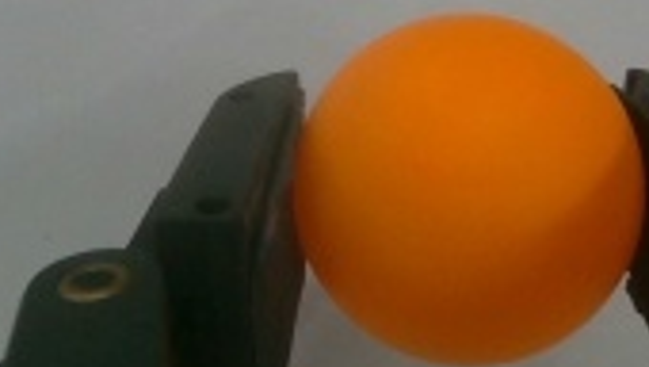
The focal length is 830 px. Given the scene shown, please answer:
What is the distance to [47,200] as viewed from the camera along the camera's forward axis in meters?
0.139

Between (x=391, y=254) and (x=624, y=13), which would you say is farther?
(x=624, y=13)

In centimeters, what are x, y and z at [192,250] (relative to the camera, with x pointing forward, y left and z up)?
(7.1, 1.1, -0.5)

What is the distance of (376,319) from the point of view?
0.081m

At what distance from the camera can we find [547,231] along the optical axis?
7.0 cm

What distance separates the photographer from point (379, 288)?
0.077 m

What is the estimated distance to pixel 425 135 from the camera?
0.069 m

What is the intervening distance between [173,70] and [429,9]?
0.054m

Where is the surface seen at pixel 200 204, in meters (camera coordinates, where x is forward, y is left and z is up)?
(0.074, 0.011, -0.002)

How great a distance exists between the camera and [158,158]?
0.475 feet

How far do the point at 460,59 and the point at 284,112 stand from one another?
0.026 meters

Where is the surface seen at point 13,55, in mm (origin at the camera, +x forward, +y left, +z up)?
(148, 54, 23)

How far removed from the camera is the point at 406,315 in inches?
3.03

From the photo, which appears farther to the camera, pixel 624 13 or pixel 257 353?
pixel 624 13

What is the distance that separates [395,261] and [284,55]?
0.091 m

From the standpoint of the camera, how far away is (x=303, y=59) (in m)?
0.158

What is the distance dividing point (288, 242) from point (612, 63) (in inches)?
4.42

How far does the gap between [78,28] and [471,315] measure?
0.343ft

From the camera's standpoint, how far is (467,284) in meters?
0.072
